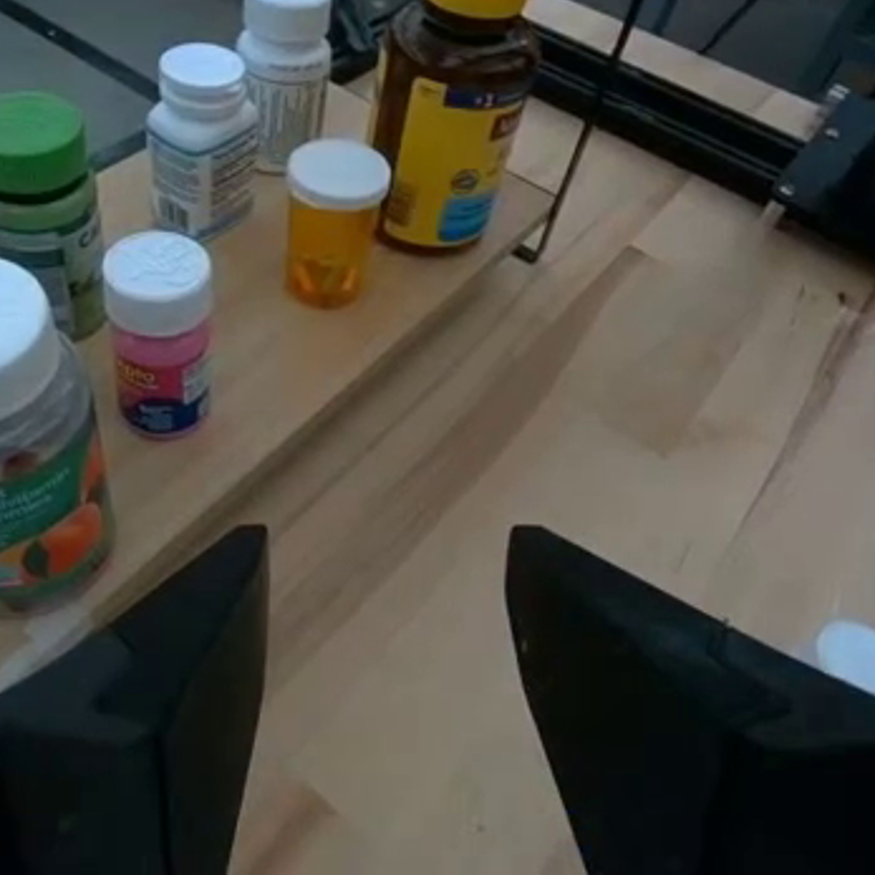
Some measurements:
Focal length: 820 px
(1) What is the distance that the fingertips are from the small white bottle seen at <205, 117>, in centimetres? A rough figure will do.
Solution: 31 centimetres
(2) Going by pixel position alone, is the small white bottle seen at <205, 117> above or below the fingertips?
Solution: above
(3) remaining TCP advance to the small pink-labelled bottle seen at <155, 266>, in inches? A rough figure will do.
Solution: 8 inches
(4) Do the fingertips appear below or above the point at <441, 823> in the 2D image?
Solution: above
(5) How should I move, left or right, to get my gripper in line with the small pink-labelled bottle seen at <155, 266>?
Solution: left
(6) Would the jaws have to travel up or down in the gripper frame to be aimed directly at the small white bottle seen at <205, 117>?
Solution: up
